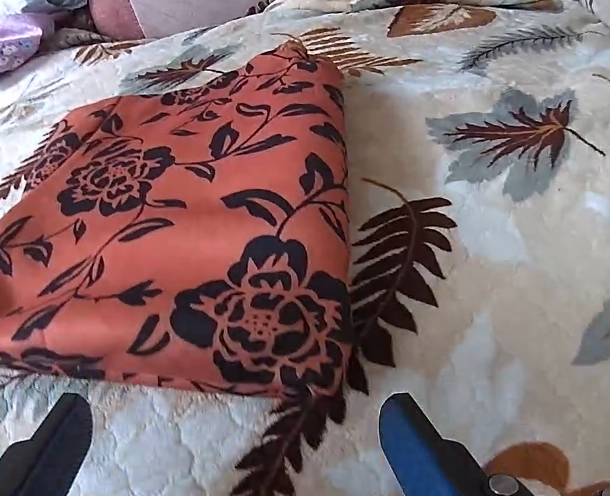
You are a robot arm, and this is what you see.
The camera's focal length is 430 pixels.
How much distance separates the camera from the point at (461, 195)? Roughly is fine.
Roughly 0.24 meters

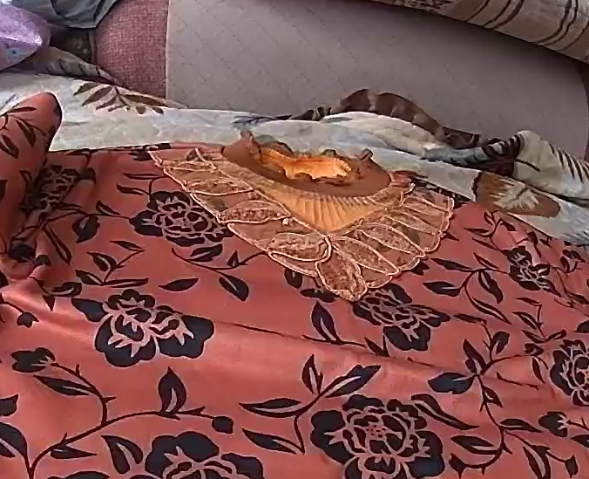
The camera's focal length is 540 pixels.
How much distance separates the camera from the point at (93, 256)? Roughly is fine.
Roughly 0.34 meters

